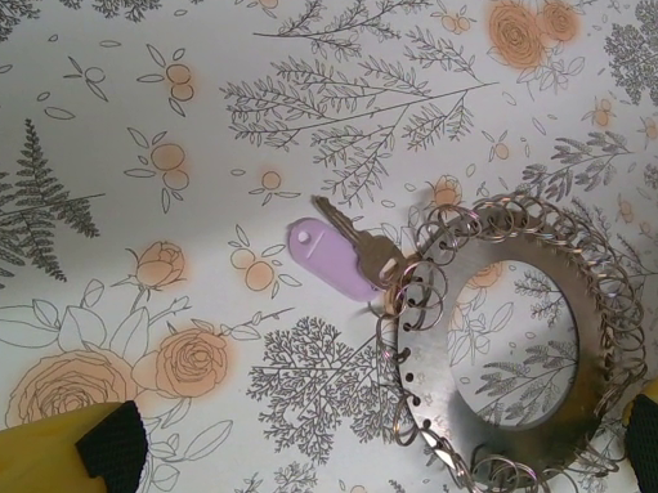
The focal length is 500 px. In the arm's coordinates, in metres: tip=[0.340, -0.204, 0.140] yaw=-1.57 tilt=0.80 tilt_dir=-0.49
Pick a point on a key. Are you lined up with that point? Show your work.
Key: pixel (381, 260)
Going straight down, the gripper lands at: (253, 388)
Offset right in the picture ≈ 0.057 m
Offset up in the picture ≈ 0.057 m
Picture right, in the arm's axes = (cos(yaw), sin(yaw)) = (cos(-1.57), sin(-1.57)) = (0.001, -1.000)
Picture up, in the arm's axes = (-sin(yaw), cos(yaw)) = (1.000, 0.001)
Move = offset right × picture right + offset up × picture up = 0.057 × (0.001, -1.000) + 0.057 × (1.000, 0.001) = (0.057, -0.057) m
Goal = tip + move = (0.340, -0.204) + (0.057, -0.057) = (0.397, -0.261) m
Distance to move = √(0.057² + (-0.057)²) = 0.081 m
Lined up (within 0.02 m)? 0.081 ≥ 0.02, so no
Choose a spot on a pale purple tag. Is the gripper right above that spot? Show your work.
Pale purple tag: pixel (318, 247)
Going straight down, the gripper lands at: (253, 388)
Offset right in the picture ≈ 0.026 m
Offset up in the picture ≈ 0.060 m
Picture right, in the arm's axes = (cos(yaw), sin(yaw)) = (cos(-1.57), sin(-1.57)) = (0.001, -1.000)
Picture up, in the arm's axes = (-sin(yaw), cos(yaw)) = (1.000, 0.001)
Move = offset right × picture right + offset up × picture up = 0.026 × (0.001, -1.000) + 0.060 × (1.000, 0.001) = (0.060, -0.026) m
Goal = tip + move = (0.340, -0.204) + (0.060, -0.026) = (0.400, -0.230) m
Distance to move = √(0.060² + (-0.026)²) = 0.065 m
Lined up (within 0.02 m)? 0.065 ≥ 0.02, so no
